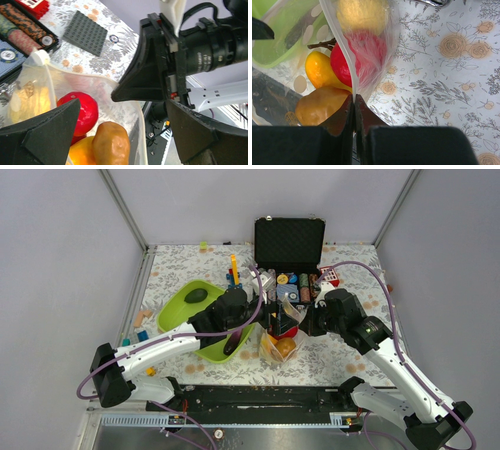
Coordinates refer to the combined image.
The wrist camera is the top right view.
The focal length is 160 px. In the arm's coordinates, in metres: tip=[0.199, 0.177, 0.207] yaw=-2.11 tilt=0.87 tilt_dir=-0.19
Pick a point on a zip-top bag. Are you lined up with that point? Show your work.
Zip-top bag: pixel (375, 35)
Going straight down, the gripper lands at: (393, 80)
Gap right in the image ~ 0.003 m
Gap up in the image ~ 0.067 m
Image right, in the arm's axes = (cos(yaw), sin(yaw)) = (cos(-2.11), sin(-2.11)) = (-0.513, -0.858)
Image up, in the arm's axes = (-sin(yaw), cos(yaw)) = (0.858, -0.513)
Move = gap right * image right + gap up * image up = 0.003 * (-0.513, -0.858) + 0.067 * (0.858, -0.513) = (0.056, -0.037) m
Goal = tip + move = (0.199, 0.177) + (0.056, -0.037) = (0.255, 0.140) m
Length of the move = sqrt(0.056**2 + (-0.037)**2) = 0.067 m
Lined up (within 0.02 m)? 0.067 >= 0.02, so no
